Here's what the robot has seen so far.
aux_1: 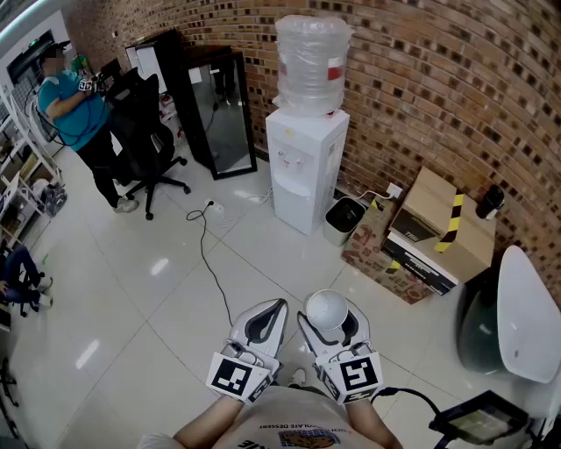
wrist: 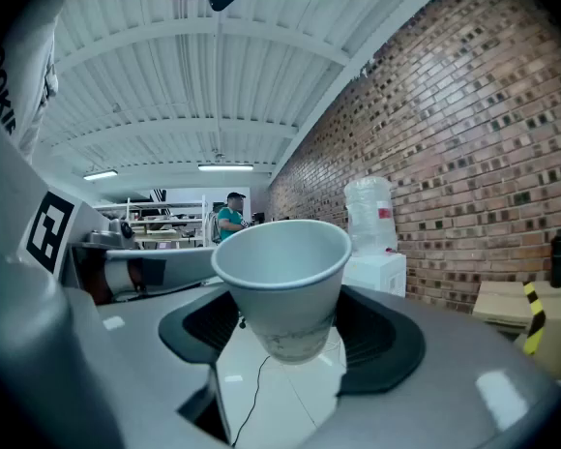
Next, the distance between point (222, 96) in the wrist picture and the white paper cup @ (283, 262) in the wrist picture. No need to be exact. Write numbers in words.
two hundred thirty-eight centimetres
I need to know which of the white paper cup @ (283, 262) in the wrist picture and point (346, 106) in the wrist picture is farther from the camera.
point (346, 106) in the wrist picture
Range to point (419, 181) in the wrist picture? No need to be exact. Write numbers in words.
sixty-four centimetres
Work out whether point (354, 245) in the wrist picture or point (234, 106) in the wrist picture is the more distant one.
point (234, 106) in the wrist picture
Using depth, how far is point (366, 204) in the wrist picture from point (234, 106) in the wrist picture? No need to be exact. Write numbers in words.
two hundred twenty centimetres
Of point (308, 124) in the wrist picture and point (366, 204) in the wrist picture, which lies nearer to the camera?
point (366, 204) in the wrist picture
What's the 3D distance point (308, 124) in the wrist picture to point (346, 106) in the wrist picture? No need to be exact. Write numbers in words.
seventy-eight centimetres
